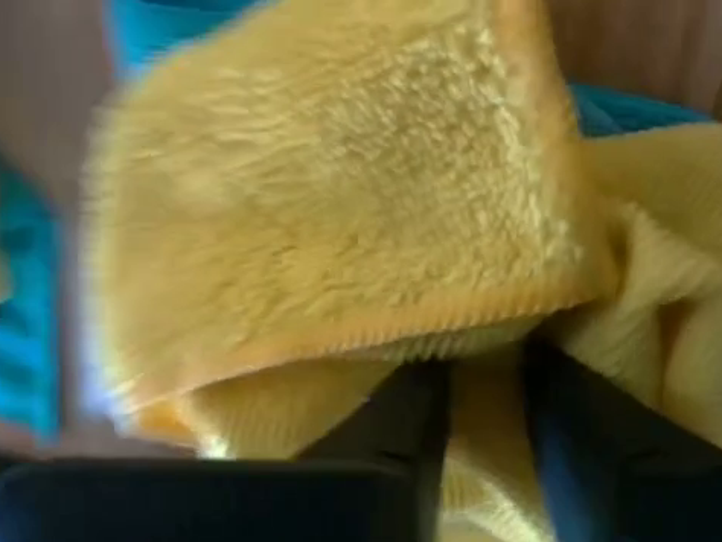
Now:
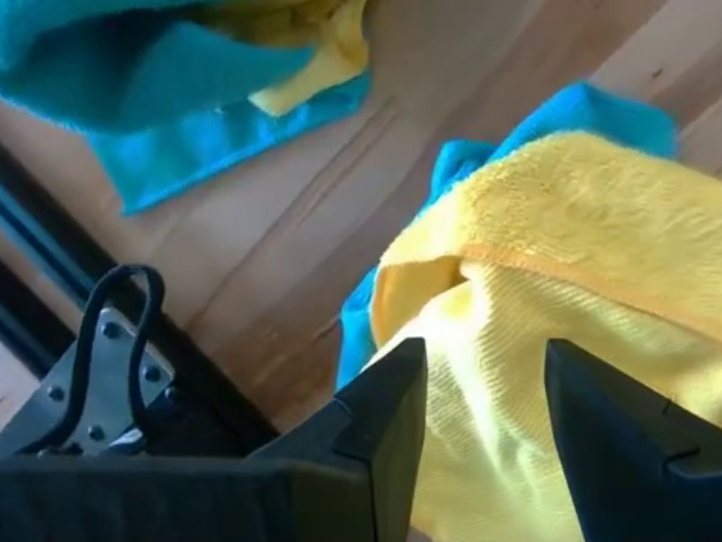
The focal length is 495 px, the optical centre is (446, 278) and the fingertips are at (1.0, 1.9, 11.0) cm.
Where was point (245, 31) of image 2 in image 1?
out of view
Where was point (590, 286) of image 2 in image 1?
[298, 355]
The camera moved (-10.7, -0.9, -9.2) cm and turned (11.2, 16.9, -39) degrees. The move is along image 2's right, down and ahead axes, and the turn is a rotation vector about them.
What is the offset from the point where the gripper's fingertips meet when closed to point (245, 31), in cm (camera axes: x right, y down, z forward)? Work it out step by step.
Match in image 1: out of view, so can't triangulate
Depth ≈ 18.7 cm
Right of the camera ≈ -7.7 cm
Down from the camera ≈ -9.5 cm
Offset = (right, down, depth) − fingertips = (-7.7, -9.5, 18.7) − (1.0, 1.9, 11.0) = (-8.7, -11.4, 7.7) cm
Between the fingers? no
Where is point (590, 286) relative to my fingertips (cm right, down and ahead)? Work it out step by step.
Match in image 1: (298, 355)
Lens distortion: small
Without the rotation = (298, 355) rotated by (-11.2, -16.9, 39) degrees = (66, 282)
Shift in x = 66 − 590 = -524 px
Pixels from centre = 66 − 446 = -380 px
Depth = (focal length × move right − pixels from centre × move ahead) / shift = (495 × (-10.7) − (-380) × (-9.2)) / (-524) = (-5296.5 − 3496) / (-524) = -8792.5 / (-524) = 16.8 cm
Right of the camera = (x − centre x) × depth / focal length = (590 − 446) × 16.8 / 495 = 4.9 cm
Down from the camera = (y − centre y) × depth / focal length = (286 − 278) × 16.8 / 495 = 0.3 cm
Offset = (right, down, depth) − fingertips = (4.9, 0.3, 16.8) − (1.0, 1.9, 11.0) = (3.9, -1.6, 5.8) cm
Between the fingers? no
